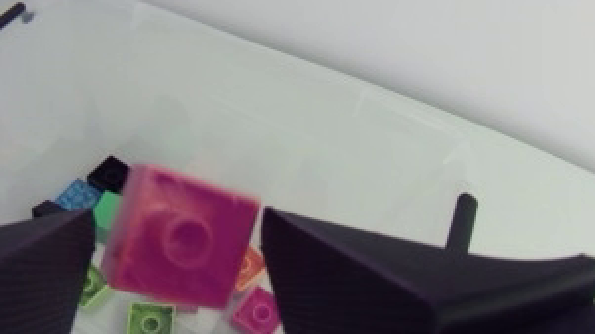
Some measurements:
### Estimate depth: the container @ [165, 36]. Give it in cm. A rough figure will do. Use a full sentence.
The distance from the camera to the container @ [165, 36] is 25 cm.

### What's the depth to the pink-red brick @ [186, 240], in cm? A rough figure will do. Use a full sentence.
Along the camera's viewing axis, the pink-red brick @ [186, 240] is 11 cm out.

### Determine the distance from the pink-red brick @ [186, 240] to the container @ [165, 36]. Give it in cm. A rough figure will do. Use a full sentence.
From the pink-red brick @ [186, 240] to the container @ [165, 36] it is 18 cm.

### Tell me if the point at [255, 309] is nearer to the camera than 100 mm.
No

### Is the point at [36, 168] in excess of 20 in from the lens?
No

